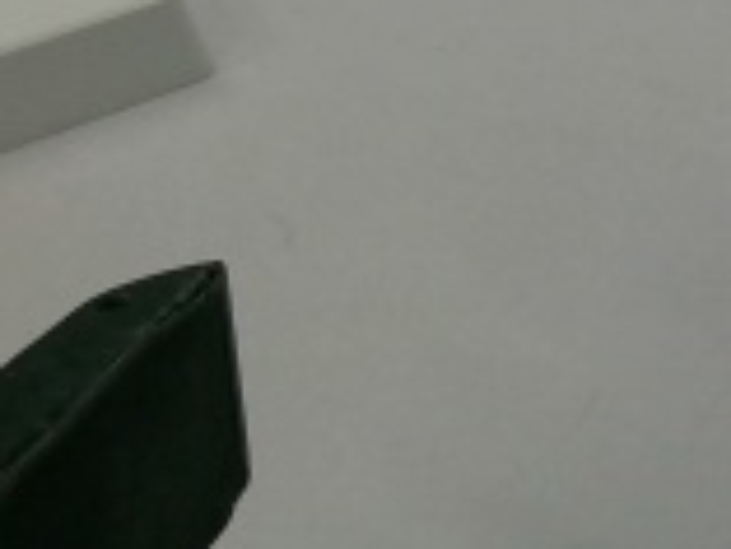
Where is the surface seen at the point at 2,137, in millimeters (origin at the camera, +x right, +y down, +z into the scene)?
(-82, -32, 259)

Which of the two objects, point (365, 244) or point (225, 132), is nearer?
point (365, 244)

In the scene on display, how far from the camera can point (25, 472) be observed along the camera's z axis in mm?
70

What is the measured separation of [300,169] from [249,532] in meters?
0.09

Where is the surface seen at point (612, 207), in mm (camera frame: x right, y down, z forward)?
(49, -13, 197)

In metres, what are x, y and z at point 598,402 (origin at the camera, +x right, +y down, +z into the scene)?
(0.039, 0.021, 0.166)

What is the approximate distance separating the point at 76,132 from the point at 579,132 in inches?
4.77

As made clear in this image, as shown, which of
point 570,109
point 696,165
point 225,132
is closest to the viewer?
point 696,165

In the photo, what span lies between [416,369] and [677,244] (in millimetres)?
54

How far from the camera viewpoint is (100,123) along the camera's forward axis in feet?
0.86

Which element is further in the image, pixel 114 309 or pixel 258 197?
pixel 258 197

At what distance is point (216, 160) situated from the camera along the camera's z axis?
24.0 cm

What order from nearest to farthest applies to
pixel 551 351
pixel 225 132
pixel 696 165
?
pixel 551 351
pixel 696 165
pixel 225 132

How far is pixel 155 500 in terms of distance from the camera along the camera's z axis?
8.3 centimetres

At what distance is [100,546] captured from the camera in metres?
0.08

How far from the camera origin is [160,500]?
8.4cm

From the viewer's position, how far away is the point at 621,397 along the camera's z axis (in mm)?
165

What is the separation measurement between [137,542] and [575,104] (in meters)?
0.17

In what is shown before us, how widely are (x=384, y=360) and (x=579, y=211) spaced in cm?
4.9

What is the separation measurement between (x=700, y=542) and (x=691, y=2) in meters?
0.15

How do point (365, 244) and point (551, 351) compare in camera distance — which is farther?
point (365, 244)

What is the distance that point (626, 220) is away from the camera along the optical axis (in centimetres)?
19.4

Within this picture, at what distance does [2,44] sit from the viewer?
0.815ft
